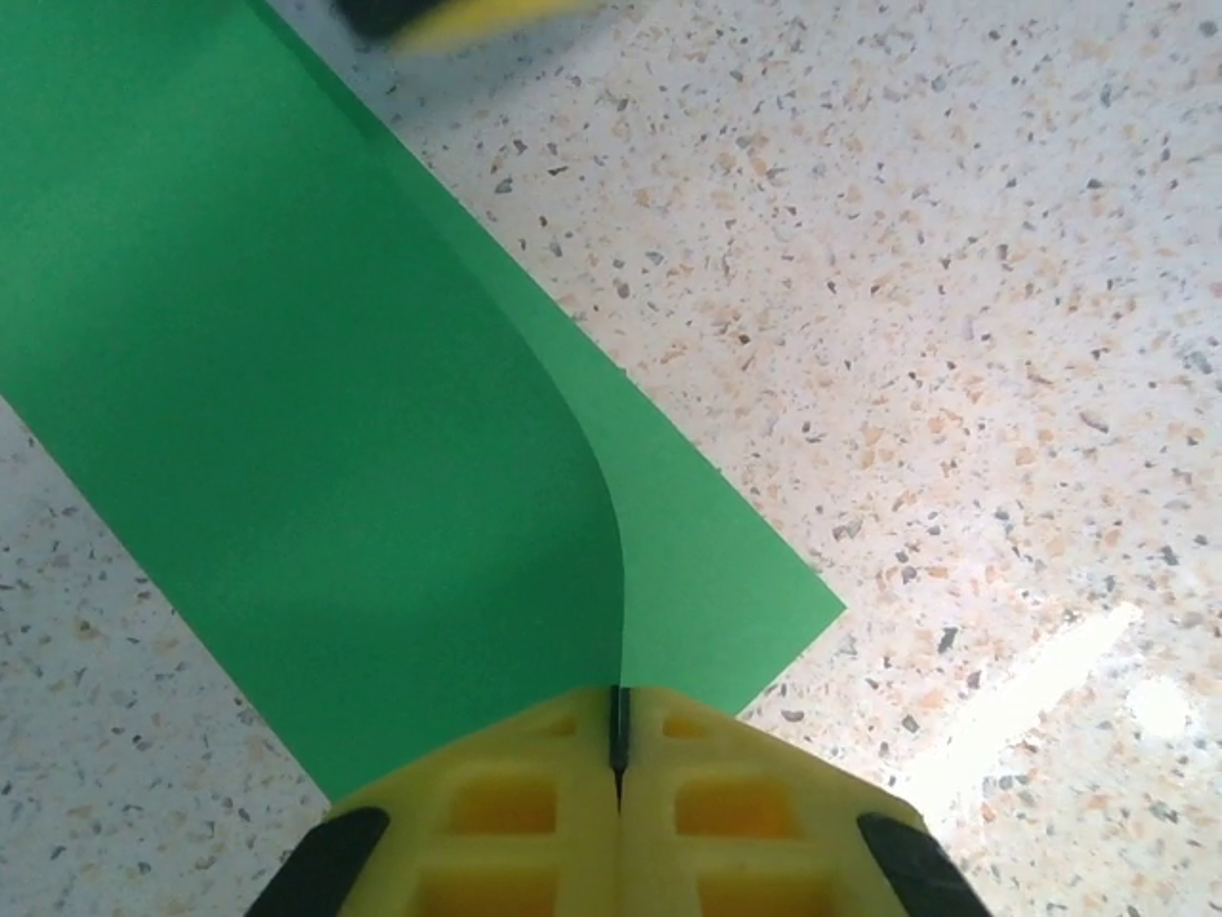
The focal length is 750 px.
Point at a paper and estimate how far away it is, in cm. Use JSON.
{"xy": [325, 402], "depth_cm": 15.1}
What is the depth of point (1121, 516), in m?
0.149
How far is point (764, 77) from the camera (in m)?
0.164
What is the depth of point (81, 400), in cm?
15.2
